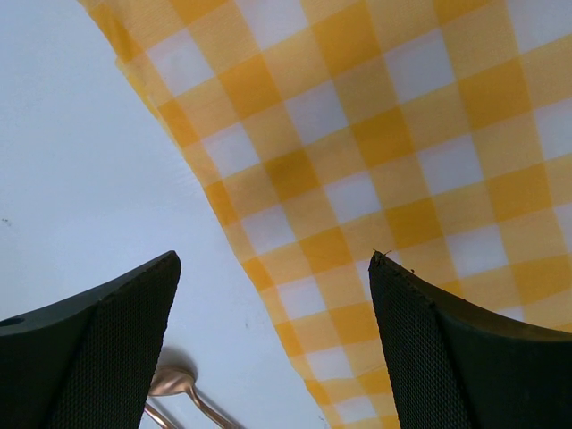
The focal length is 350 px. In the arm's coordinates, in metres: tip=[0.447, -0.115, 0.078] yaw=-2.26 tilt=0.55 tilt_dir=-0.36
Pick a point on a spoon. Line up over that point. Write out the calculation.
Spoon: at (172, 380)
Spot straight below the gripper: (295, 211)
Gap right in the image ≈ -0.097 m
Gap up in the image ≈ -0.151 m
Image right, in the arm's axes = (cos(yaw), sin(yaw)) = (cos(-2.26), sin(-2.26)) = (-0.636, -0.772)
Image up, in the arm's axes = (-sin(yaw), cos(yaw)) = (0.772, -0.636)
Move = gap right * image right + gap up * image up = -0.097 * (-0.636, -0.772) + (-0.151) * (0.772, -0.636) = (-0.055, 0.171) m
Goal = tip + move = (0.447, -0.115) + (-0.055, 0.171) = (0.392, 0.056) m
Distance to move = sqrt((-0.055)^2 + 0.171^2) = 0.180 m
Lined up already (within 0.02 m)? 0.180 >= 0.02, so no
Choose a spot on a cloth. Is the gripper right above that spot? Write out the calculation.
Cloth: at (342, 129)
Spot straight below the gripper: (295, 211)
Gap right in the image ≈ 0.024 m
Gap up in the image ≈ 0.047 m
Image right, in the arm's axes = (cos(yaw), sin(yaw)) = (cos(-2.26), sin(-2.26)) = (-0.636, -0.772)
Image up, in the arm's axes = (-sin(yaw), cos(yaw)) = (0.772, -0.636)
Move = gap right * image right + gap up * image up = 0.024 * (-0.636, -0.772) + 0.047 * (0.772, -0.636) = (0.021, -0.048) m
Goal = tip + move = (0.447, -0.115) + (0.021, -0.048) = (0.468, -0.163) m
Distance to move = sqrt(0.021^2 + (-0.048)^2) = 0.052 m
Lined up (within 0.02 m)? 0.052 >= 0.02, so no
